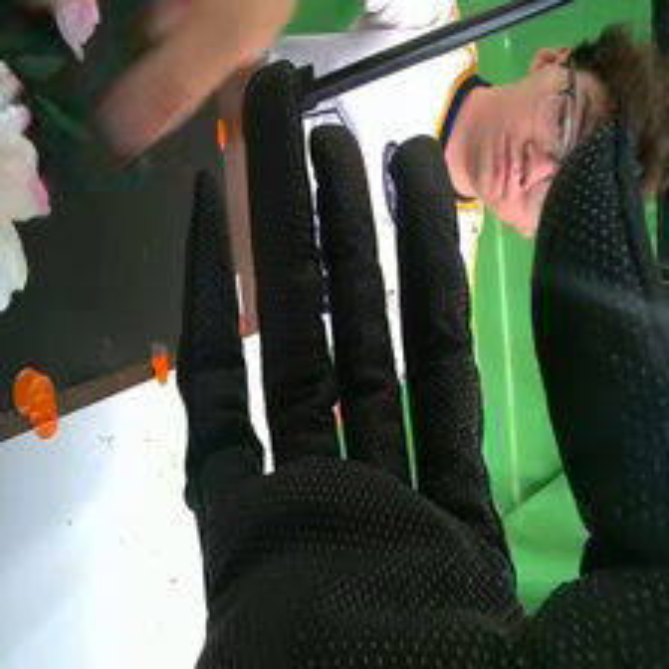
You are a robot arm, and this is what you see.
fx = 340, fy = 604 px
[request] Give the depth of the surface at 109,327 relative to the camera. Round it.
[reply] 20 centimeters
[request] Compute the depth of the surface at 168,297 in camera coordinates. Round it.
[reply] 25 centimeters
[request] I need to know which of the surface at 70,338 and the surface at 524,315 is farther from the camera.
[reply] The surface at 524,315
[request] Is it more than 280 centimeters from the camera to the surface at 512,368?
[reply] Nope
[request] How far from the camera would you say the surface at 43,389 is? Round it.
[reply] 16 centimeters
